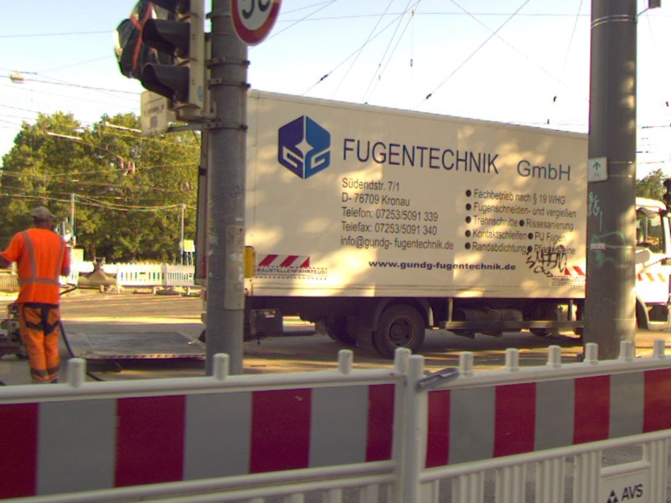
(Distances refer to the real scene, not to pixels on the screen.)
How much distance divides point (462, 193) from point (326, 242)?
2.26 m

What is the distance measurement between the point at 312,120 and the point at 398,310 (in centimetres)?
286

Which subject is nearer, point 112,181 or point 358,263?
point 358,263

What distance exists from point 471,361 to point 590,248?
2.20 m

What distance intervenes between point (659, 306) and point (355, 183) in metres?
6.19

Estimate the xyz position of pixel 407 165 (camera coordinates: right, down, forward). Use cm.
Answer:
(101, -116, 1006)

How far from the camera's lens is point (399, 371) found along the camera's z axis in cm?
880

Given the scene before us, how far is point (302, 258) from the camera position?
31.0 feet

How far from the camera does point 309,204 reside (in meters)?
9.47

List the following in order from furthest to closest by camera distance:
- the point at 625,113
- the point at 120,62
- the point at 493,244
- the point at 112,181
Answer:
the point at 112,181
the point at 493,244
the point at 625,113
the point at 120,62

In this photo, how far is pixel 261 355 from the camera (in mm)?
9588

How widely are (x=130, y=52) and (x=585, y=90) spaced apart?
690cm

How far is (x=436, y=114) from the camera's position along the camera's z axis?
10231 millimetres

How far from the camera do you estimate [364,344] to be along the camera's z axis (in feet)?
33.6

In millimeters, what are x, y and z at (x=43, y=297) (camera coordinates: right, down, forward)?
(-2789, 426, 7018)

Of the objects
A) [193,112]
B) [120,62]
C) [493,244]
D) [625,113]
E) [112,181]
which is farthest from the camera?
[112,181]

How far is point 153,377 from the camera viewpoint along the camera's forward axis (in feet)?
26.7

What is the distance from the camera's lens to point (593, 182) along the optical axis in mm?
9570

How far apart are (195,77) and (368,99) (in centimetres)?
541

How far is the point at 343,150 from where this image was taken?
31.8 feet

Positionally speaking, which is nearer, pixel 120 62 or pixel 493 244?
pixel 120 62

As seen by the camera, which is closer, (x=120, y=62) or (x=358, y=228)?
(x=120, y=62)

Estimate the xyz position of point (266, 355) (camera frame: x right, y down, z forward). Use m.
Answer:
(-0.90, 1.33, 9.55)
